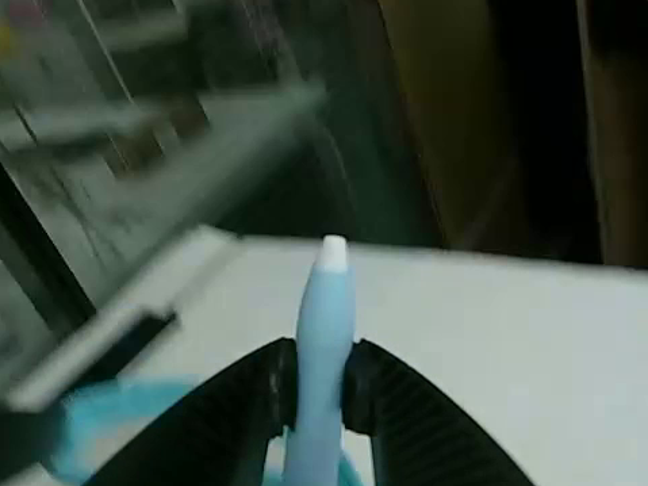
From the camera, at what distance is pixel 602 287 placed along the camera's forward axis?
1.658ft

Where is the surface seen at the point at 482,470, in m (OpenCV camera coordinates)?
(0.024, 0.034, 0.092)

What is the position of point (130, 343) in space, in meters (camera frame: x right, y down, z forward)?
(-0.214, 0.111, 0.679)

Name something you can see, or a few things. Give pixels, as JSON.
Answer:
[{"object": "blue pen", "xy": [328, 287]}, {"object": "pouch", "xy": [106, 416]}]

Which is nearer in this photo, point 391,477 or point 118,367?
point 391,477

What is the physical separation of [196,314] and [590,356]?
0.412 m

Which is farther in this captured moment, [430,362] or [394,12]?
[394,12]

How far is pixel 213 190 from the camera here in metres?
0.917

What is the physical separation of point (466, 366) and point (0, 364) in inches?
21.73

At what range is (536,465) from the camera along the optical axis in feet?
1.305

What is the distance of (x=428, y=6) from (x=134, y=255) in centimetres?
74.0

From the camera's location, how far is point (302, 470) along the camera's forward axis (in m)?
0.135

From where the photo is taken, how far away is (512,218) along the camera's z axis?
5.112 ft

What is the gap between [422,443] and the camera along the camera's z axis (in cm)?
9.9

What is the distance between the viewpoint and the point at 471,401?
0.458m

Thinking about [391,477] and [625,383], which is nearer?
[391,477]

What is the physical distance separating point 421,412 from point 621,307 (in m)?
0.432

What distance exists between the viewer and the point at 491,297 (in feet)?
1.787
